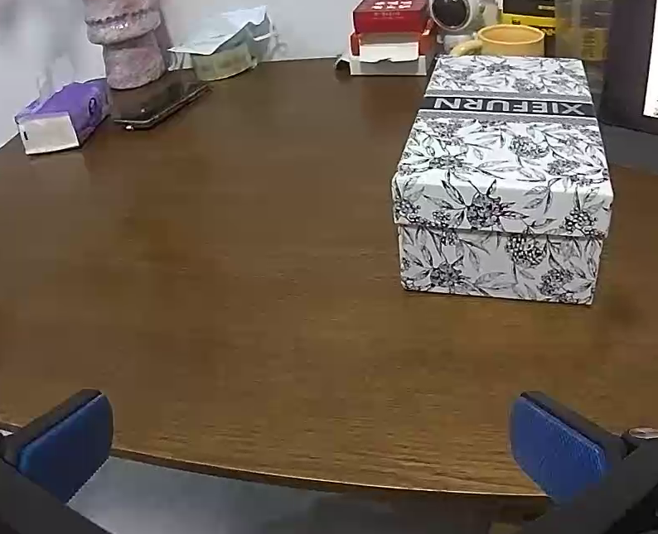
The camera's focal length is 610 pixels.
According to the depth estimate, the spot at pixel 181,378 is 17.5 in from the camera.
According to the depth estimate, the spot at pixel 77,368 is 18.3 in from the camera.
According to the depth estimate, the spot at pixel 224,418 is 16.2 in from the camera.
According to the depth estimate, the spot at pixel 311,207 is 24.0 in from the camera.
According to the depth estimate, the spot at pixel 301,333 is 18.5 in from the camera.
